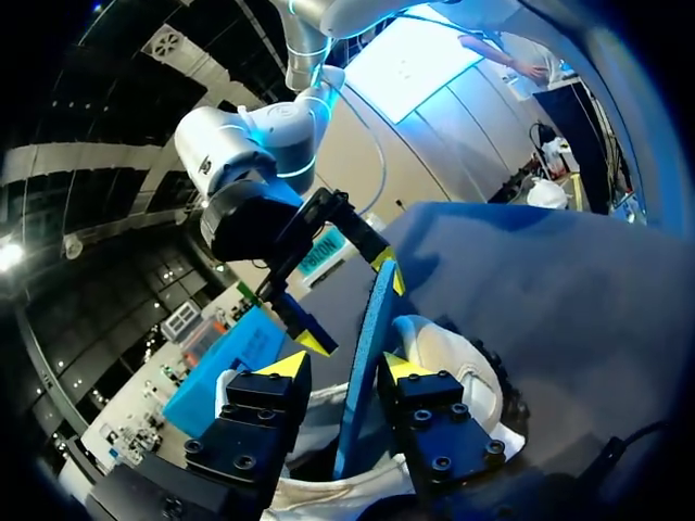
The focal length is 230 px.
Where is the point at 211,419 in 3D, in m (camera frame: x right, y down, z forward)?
(-0.297, 0.339, 0.357)

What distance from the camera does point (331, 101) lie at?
459mm

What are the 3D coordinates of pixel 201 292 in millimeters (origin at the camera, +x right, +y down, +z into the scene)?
(-4898, 906, 6662)

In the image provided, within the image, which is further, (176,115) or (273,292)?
(176,115)

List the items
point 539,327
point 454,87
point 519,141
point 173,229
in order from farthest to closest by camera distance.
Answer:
point 173,229
point 519,141
point 454,87
point 539,327

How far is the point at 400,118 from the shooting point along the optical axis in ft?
4.95

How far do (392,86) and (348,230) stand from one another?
1.81 m

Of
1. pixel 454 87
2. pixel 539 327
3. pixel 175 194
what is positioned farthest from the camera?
pixel 175 194

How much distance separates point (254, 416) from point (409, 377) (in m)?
0.06

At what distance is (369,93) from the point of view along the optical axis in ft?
4.86

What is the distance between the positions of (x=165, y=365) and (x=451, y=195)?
378.99 inches

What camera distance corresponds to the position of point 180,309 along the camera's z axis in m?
2.54

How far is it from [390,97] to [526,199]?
1.47 m

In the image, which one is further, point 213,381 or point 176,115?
point 176,115

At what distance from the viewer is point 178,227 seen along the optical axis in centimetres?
645.1

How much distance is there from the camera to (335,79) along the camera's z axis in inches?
18.11

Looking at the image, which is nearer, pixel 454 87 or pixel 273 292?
pixel 273 292

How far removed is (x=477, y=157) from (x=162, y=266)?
28.454 ft

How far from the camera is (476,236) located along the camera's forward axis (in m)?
0.35

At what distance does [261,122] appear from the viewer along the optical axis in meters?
0.26

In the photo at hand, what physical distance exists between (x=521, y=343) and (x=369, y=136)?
2055 millimetres

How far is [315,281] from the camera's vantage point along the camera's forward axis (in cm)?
181.1

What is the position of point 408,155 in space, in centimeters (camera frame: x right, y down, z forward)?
(55.2, -96.5, 179.7)
